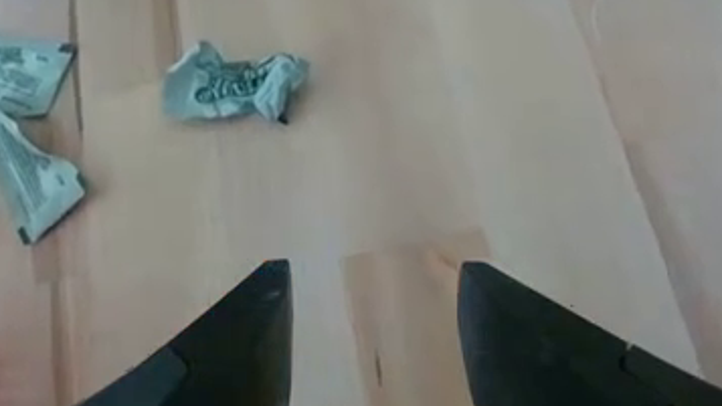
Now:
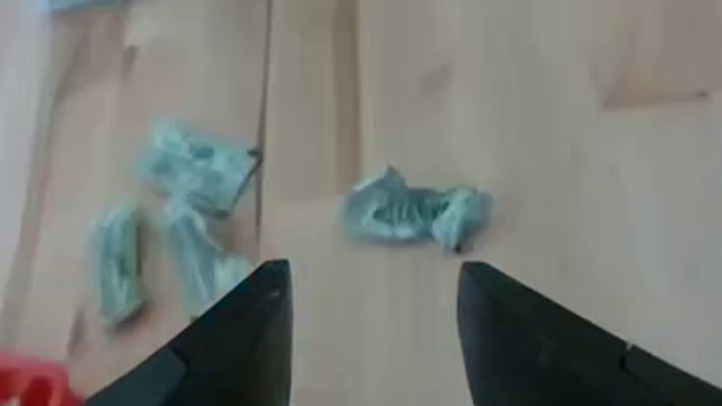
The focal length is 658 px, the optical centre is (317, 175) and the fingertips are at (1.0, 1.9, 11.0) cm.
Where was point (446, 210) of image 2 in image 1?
[265, 81]
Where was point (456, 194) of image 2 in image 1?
[274, 64]
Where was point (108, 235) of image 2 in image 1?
out of view
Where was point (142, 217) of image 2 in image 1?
out of view
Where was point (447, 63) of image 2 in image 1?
out of view
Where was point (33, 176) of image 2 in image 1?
out of view
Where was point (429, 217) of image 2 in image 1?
[250, 90]
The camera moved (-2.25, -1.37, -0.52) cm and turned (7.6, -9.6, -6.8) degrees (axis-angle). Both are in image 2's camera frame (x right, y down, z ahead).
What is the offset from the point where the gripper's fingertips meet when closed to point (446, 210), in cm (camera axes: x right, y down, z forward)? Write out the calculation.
In image 1: (265, 81)
Lens distortion: small
With the camera's turn undone = (265, 81) rotated by (-7.6, 9.6, 6.8) degrees = (382, 170)
Shift in x = 382 − 446 = -64 px
Pixels from centre = 382 − 317 = 65 px
Depth = (focal length × move right − pixels from centre × move ahead) / shift = (658 × (-2.25) − 65 × (-0.52)) / (-64) = (-1480.5 − (-33.8)) / (-64) = -1446.7 / (-64) = 22.6 cm
Right of the camera = (x − centre x) × depth / focal length = (446 − 317) × 22.6 / 658 = 4.4 cm
Down from the camera = (y − centre y) × depth / focal length = (210 − 175) × 22.6 / 658 = 1.2 cm
Offset = (right, down, depth) − fingertips = (4.4, 1.2, 22.6) − (1.0, 1.9, 11.0) = (3.4, -0.7, 11.6) cm
Between the fingers? no
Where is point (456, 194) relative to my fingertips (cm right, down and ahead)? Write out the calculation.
In image 1: (274, 64)
Lens distortion: small
With the camera's turn undone = (274, 64) rotated by (-7.6, 9.6, 6.8) degrees = (392, 154)
Shift in x = 392 − 456 = -64 px
Pixels from centre = 392 − 317 = 75 px
Depth = (focal length × move right − pixels from centre × move ahead) / shift = (658 × (-2.25) − 75 × (-0.52)) / (-64) = (-1480.5 − (-39)) / (-64) = -1441.5 / (-64) = 22.5 cm
Right of the camera = (x − centre x) × depth / focal length = (456 − 317) × 22.5 / 658 = 4.8 cm
Down from the camera = (y − centre y) × depth / focal length = (194 − 175) × 22.5 / 658 = 0.6 cm
Offset = (right, down, depth) − fingertips = (4.8, 0.6, 22.5) − (1.0, 1.9, 11.0) = (3.8, -1.3, 11.5) cm
Between the fingers? no
